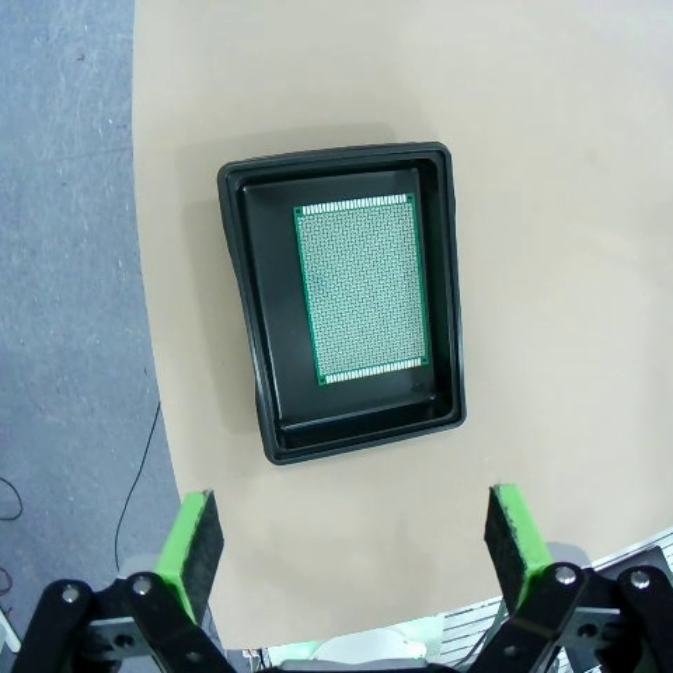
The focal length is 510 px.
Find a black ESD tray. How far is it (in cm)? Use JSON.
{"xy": [311, 419], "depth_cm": 34.5}
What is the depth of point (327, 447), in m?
0.33
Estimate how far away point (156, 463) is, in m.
1.24
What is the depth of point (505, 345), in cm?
37.1
